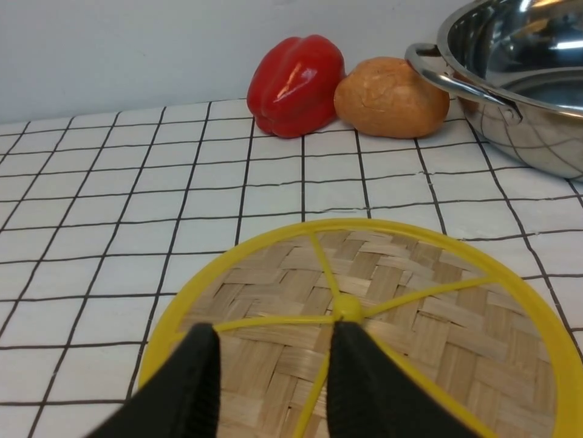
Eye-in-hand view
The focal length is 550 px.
1. Point to the roll, then give the depth in mm. Not visible? Then just say "N/A".
column 390, row 97, 421 mm
2. Locate the pepper with one point. Not visible? Then just say "N/A".
column 297, row 83
3. Looking at this photo, would you say pixel column 266, row 42 is nearer to the camera than pixel column 577, row 344? Reply YES or NO.
NO
4. Hey, which is nearer the camera, the lid at column 418, row 316 or pixel column 133, row 283? Not visible? Then just say "N/A".
the lid at column 418, row 316
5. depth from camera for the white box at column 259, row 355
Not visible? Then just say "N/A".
N/A
6. Can you tell how far pixel column 503, row 201 is from the camera?
around 380 mm
